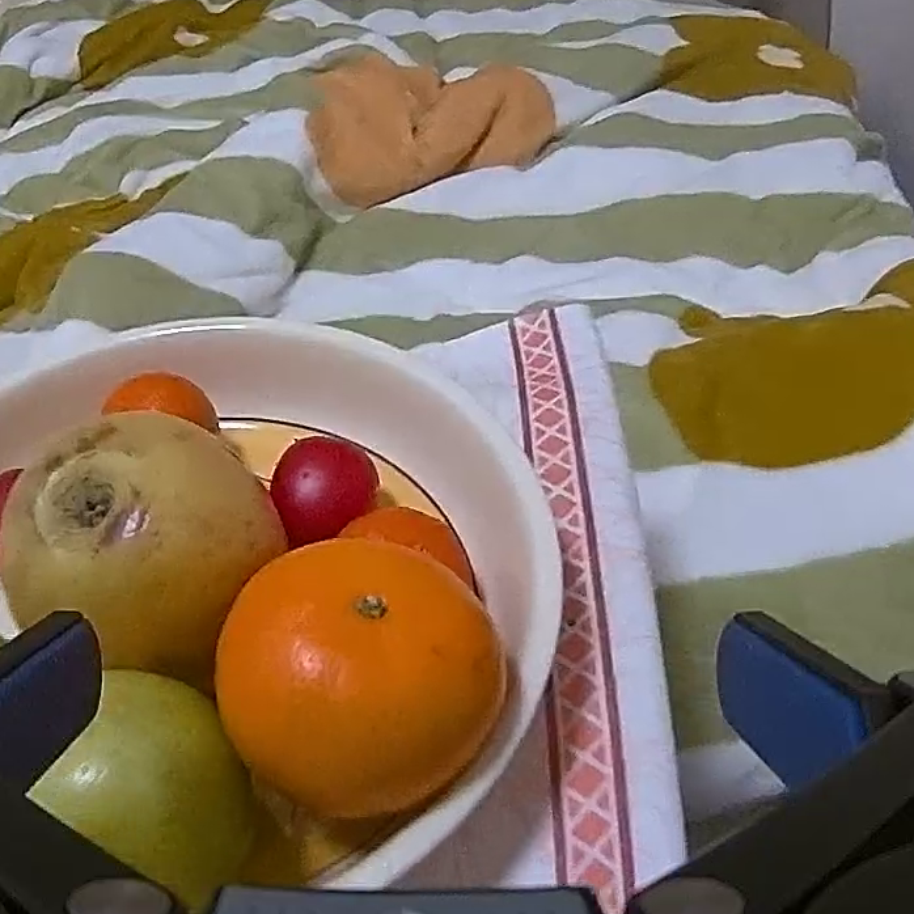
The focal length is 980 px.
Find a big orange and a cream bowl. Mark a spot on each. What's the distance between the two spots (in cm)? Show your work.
Big orange: at (359, 680), depth ≈ 17.6 cm
Cream bowl: at (507, 462), depth ≈ 25.1 cm
Offset in the image plane ≈ 5.0 cm
Depth offset = 25.1 − 17.6 = 7.5 cm
Total distance = √(offset in the image plane² + depth offset²) = √(5.0² + 7.5²) = 9.0 cm
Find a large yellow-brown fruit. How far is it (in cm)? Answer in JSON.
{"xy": [140, 548], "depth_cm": 20.4}
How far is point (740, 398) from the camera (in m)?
0.455
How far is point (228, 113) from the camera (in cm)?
88.7
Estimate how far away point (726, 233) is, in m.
0.680
